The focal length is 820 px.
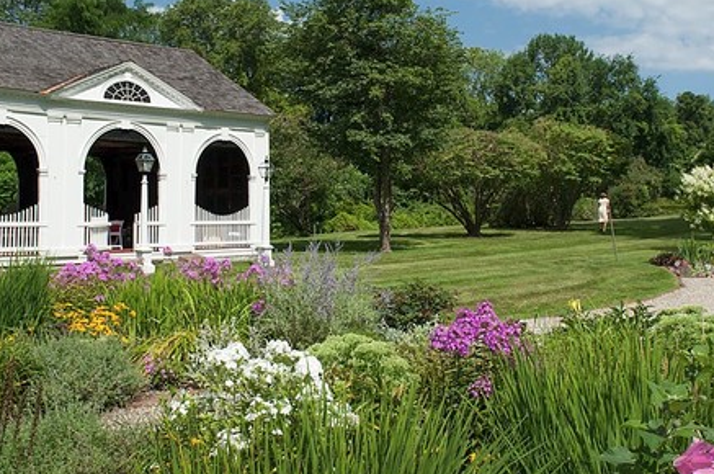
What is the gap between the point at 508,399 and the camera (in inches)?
142

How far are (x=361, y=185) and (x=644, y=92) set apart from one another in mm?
29022

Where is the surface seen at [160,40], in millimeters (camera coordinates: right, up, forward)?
(-11915, 11959, 48298)

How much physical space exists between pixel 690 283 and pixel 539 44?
165ft

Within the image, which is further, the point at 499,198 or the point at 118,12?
the point at 118,12

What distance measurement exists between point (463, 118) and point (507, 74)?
30.0ft

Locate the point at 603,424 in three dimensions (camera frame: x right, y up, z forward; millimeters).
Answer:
(913, -687, 3131)

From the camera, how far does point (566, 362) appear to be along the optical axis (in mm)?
3550

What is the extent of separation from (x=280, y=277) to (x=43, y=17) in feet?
164

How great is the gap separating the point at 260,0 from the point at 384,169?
25931mm

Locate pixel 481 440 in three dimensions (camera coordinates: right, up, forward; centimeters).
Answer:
(57, -92, 385)

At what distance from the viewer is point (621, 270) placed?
16.4 metres

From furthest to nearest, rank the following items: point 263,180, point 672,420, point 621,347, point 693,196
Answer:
1. point 263,180
2. point 693,196
3. point 621,347
4. point 672,420

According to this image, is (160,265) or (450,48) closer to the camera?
(160,265)

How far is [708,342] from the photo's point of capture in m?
4.48

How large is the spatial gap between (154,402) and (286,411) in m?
3.27

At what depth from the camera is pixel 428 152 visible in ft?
78.2

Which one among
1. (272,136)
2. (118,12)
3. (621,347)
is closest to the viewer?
(621,347)

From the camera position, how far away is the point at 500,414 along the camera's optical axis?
3.71 metres

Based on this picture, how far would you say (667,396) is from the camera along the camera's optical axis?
102 inches

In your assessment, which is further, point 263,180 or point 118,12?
point 118,12

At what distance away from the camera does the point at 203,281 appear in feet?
27.9

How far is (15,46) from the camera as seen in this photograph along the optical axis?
19419 millimetres
